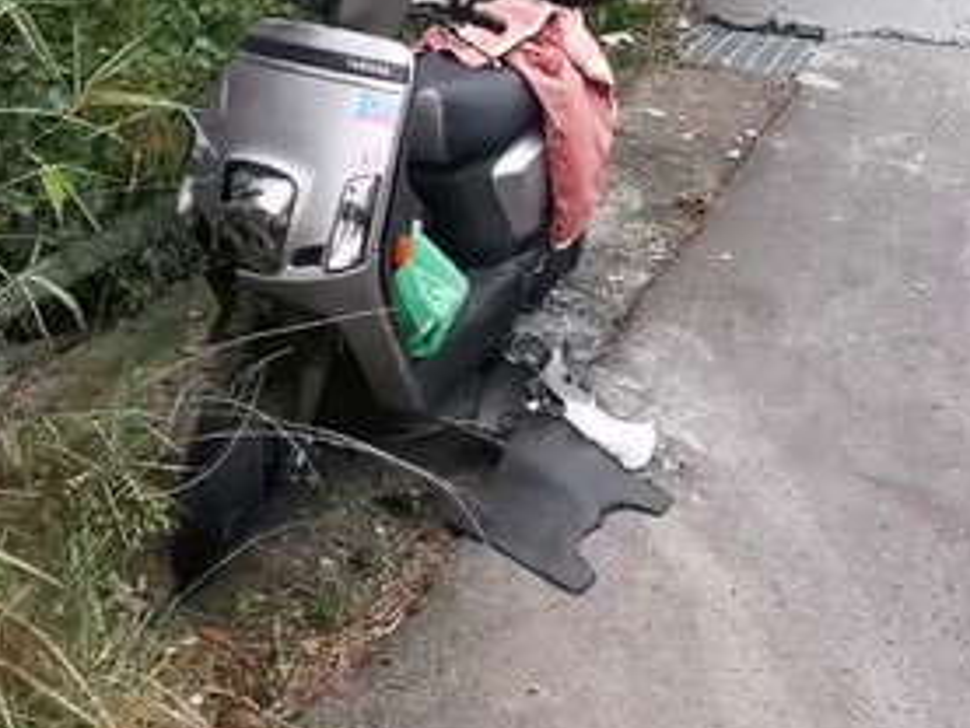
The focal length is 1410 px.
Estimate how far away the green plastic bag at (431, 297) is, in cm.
250.6
